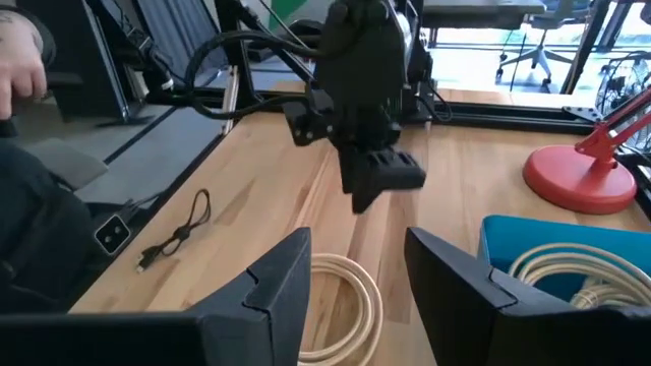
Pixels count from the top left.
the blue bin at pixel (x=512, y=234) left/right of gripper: right
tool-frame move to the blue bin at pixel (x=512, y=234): right 21.0 cm, down 14.5 cm, forward 26.0 cm
